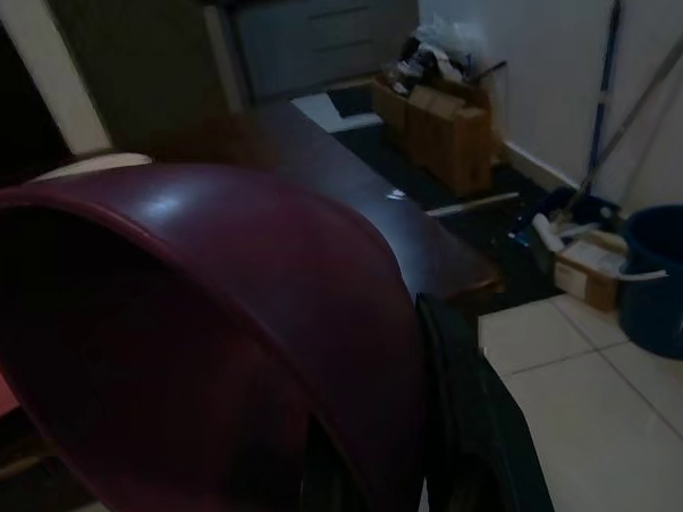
[request] Point to the blue bucket.
[reply] (666, 279)
[request] In this image, which is closer: the point at (67, 439) or the point at (347, 308)?
[reply] point at (347, 308)
